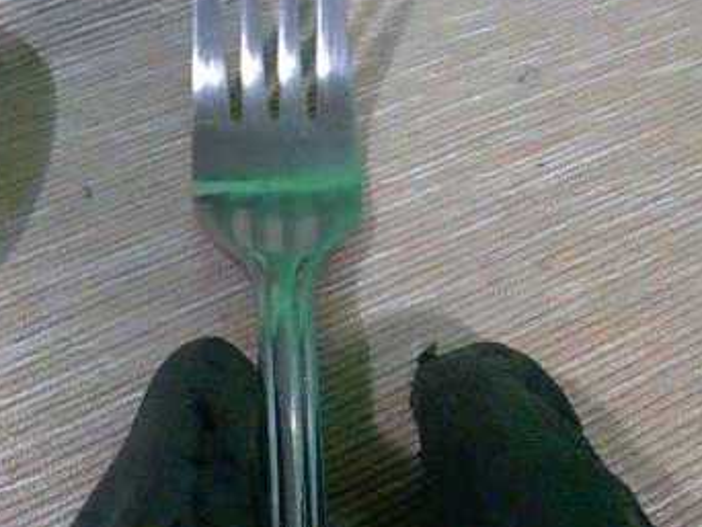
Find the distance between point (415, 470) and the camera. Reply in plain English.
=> About 3.9 in from the camera.
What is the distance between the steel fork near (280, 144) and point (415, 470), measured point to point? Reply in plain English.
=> Just about 1.9 in.
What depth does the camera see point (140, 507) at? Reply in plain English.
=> Roughly 2.6 in.
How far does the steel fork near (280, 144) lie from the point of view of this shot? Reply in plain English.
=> Looks like 4.5 in.
